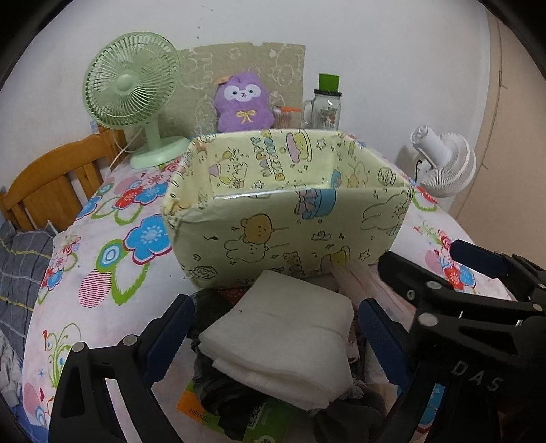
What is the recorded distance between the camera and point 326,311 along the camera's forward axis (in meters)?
0.118

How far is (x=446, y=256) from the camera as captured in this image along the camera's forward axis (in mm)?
219

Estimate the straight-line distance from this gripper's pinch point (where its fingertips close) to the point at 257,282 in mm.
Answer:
15

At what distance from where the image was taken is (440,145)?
51.2 centimetres

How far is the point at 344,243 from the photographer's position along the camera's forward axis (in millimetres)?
167

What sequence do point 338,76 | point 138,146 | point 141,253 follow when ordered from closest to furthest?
point 141,253
point 338,76
point 138,146

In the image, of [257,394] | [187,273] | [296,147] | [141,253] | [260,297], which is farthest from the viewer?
[296,147]

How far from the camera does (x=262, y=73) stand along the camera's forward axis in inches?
18.01

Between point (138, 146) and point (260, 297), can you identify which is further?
point (138, 146)

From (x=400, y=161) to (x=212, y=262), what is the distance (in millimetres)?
911

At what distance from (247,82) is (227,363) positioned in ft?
1.884

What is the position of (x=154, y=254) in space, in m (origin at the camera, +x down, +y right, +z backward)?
(0.019, -0.142, -0.219)

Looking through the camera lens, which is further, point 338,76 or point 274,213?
point 338,76

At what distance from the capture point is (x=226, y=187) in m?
0.267

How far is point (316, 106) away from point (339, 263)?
0.442 m

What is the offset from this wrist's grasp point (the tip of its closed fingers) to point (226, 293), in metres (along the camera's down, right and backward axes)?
(0.015, -0.044, -0.053)

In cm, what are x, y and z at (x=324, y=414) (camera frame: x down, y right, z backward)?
(10.3, 2.9, -8.8)

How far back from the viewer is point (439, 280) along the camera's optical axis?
0.243 ft

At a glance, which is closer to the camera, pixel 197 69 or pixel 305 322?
pixel 305 322

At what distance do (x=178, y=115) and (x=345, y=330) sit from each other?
0.645 meters

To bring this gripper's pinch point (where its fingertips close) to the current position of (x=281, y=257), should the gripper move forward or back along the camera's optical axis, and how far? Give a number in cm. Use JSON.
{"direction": "forward", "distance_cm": 3.0}

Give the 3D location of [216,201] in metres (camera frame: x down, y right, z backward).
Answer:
(-0.021, -0.034, -0.118)

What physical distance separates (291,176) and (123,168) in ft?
1.470

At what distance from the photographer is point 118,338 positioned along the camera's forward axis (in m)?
0.141

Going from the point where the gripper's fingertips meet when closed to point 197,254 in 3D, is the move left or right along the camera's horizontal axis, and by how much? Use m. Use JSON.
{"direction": "left", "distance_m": 0.053}

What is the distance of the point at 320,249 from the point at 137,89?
0.417 meters

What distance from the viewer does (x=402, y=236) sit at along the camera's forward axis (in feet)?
0.803
